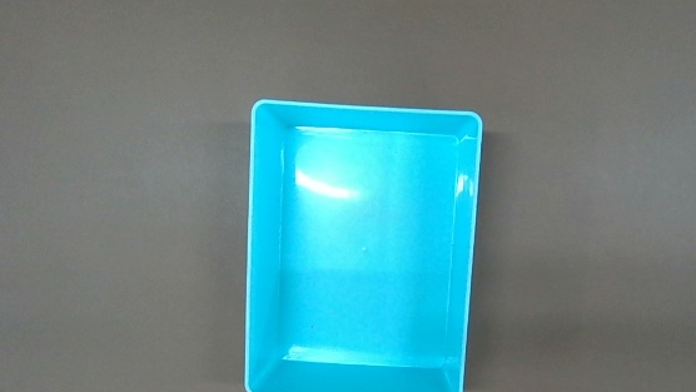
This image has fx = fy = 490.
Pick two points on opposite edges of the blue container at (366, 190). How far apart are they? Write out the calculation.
Actual size ≈ 24.7 cm
Edge pixels: (248, 247), (470, 260)
Size in the image = √((470 − 248)² + (260 − 247)²) = 222 px
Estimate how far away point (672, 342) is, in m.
0.64
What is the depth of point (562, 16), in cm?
59.3
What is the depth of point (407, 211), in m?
0.62
